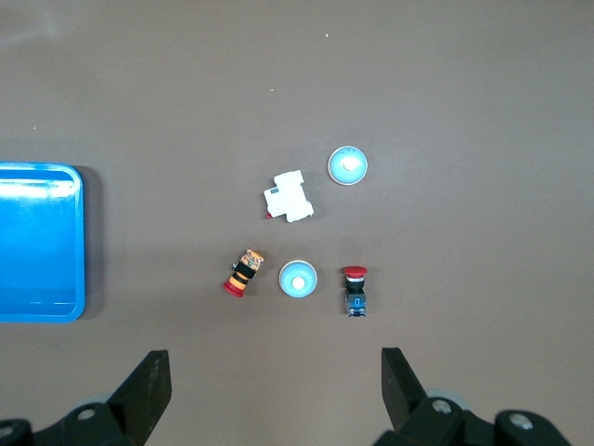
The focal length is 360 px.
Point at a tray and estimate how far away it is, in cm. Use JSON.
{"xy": [42, 218], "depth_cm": 60.8}
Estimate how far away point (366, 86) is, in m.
0.59
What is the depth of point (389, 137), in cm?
60.1
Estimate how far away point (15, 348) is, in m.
0.63
